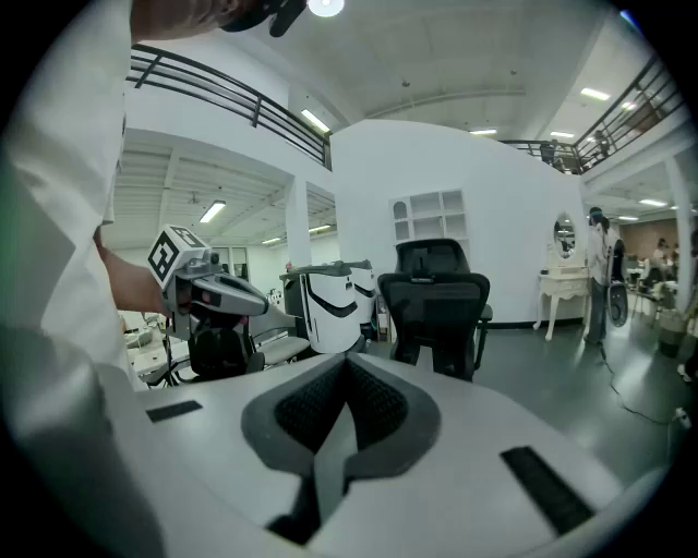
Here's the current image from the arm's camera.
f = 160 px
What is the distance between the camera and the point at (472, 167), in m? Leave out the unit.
1.63

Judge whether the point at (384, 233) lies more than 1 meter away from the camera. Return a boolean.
True

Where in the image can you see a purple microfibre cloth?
Can't see any purple microfibre cloth

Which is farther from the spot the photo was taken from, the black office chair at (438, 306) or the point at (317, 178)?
point at (317, 178)

